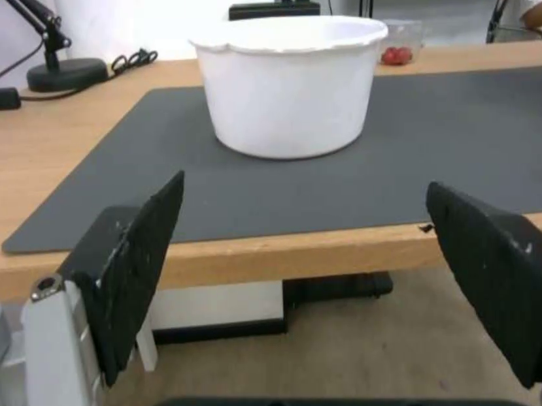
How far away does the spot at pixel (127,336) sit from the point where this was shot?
9.1 centimeters
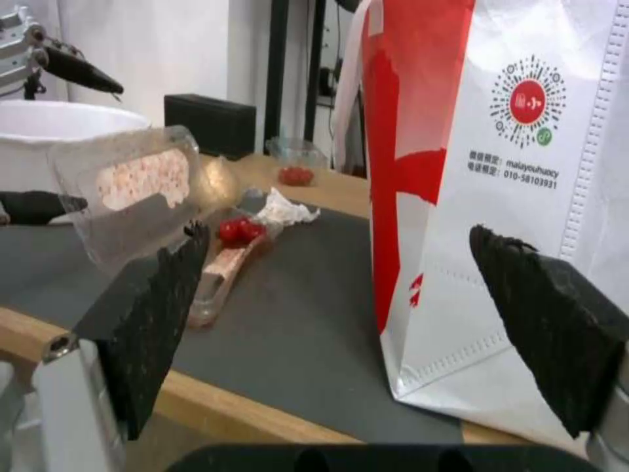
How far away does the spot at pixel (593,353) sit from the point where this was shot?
7.6 centimeters
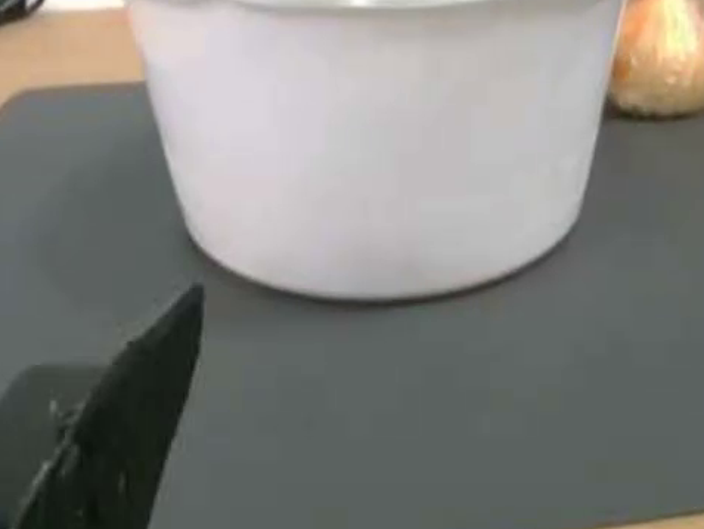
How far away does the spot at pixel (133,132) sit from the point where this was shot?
45.3 centimeters
